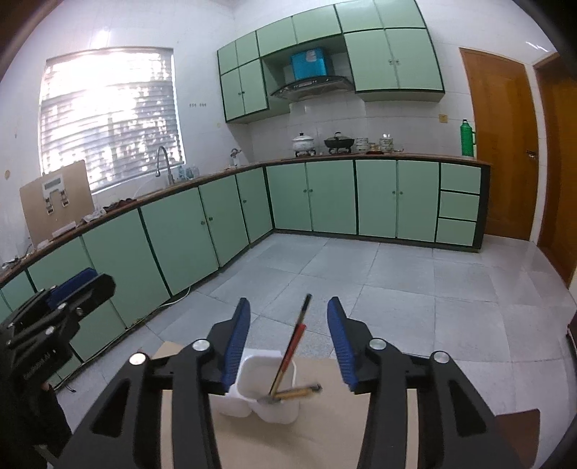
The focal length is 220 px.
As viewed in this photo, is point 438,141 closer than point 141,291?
No

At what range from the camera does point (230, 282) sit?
65.32 inches

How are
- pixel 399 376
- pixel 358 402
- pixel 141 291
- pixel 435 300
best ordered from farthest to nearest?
pixel 141 291 → pixel 435 300 → pixel 358 402 → pixel 399 376

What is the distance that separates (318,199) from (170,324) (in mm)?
1650

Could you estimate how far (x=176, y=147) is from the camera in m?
1.84

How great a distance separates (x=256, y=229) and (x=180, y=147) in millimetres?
1172

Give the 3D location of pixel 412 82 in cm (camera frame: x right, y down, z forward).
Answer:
(100.6, -133.1, 121.9)

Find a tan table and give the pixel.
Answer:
[324,443]

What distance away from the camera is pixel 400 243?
6.009 ft

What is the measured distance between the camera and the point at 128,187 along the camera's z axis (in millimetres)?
1489

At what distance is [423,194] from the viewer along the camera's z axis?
1.53 meters

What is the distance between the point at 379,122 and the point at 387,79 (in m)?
0.61

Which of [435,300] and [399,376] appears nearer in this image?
[399,376]

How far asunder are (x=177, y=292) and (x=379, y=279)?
1.46 m

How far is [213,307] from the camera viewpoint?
4.552ft

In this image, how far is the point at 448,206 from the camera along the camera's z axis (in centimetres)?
145.3

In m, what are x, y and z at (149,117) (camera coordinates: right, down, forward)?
(-1.299, -1.189, 1.493)

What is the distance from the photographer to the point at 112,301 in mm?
1027
